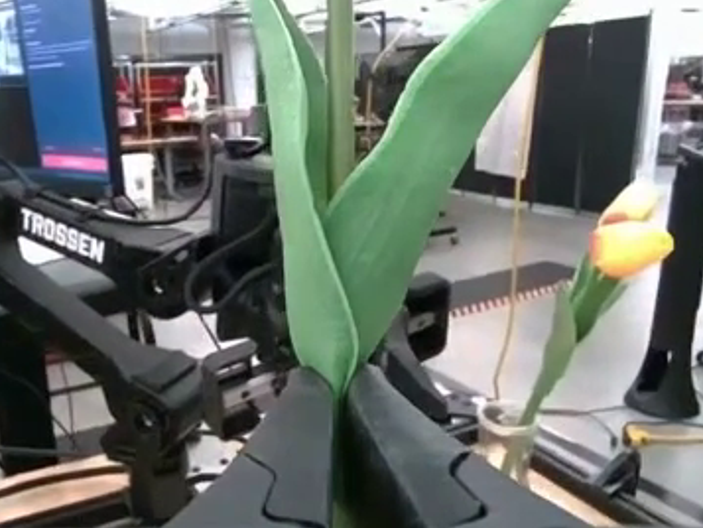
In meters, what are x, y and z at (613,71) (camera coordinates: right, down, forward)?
(2.136, -1.582, 5.607)

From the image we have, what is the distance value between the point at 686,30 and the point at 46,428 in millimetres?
5741

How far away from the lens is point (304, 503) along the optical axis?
2.41 inches

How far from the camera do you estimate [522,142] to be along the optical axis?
6.019 metres

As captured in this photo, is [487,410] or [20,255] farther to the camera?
[20,255]

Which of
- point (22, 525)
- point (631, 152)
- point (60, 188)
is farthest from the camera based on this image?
point (631, 152)

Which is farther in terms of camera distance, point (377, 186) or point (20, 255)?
point (20, 255)

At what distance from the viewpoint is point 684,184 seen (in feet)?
8.092

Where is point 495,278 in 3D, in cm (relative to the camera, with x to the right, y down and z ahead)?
(93.0, 10.2, 435.0)

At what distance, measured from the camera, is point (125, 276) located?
0.497 metres

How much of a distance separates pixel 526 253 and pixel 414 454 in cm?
501.4

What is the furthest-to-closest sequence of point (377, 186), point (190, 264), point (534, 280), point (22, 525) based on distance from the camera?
point (534, 280)
point (22, 525)
point (190, 264)
point (377, 186)

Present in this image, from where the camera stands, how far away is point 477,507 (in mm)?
63

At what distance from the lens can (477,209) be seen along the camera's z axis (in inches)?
251.15

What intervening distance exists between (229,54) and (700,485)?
409.5cm

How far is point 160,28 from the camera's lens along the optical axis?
15.320 feet

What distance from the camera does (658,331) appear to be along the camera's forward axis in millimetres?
2582

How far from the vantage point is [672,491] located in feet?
6.950

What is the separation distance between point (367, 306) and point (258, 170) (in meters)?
0.338

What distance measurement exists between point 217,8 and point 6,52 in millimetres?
4246

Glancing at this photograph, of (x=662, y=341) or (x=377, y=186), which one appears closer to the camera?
(x=377, y=186)

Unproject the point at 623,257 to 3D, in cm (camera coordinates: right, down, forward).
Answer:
(15.9, -0.4, 39.8)
